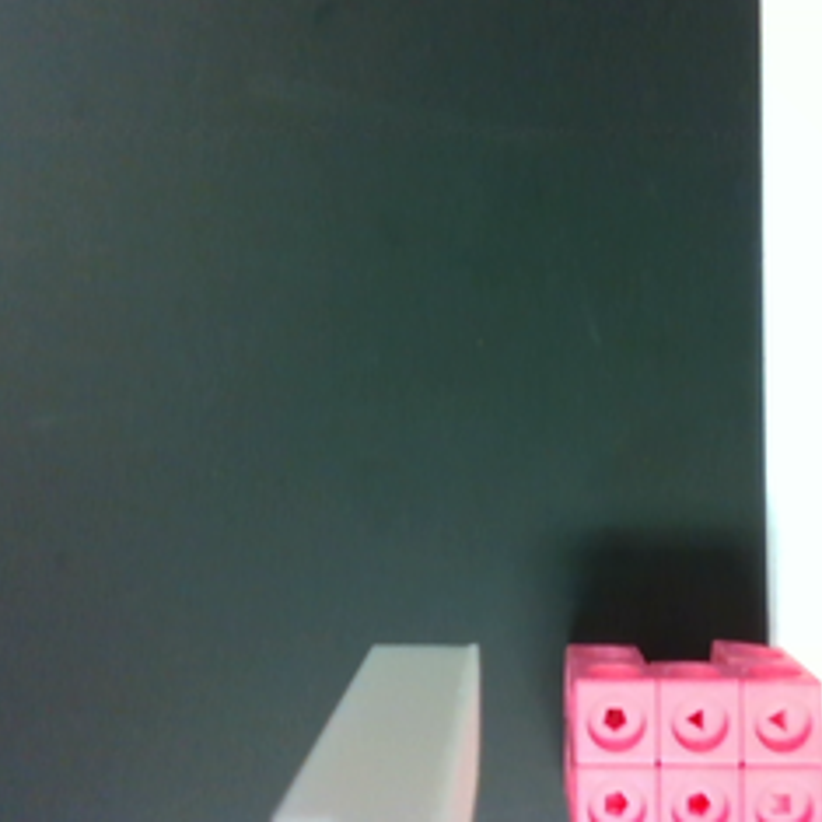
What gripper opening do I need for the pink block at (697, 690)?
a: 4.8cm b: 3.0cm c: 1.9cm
c: 1.9cm

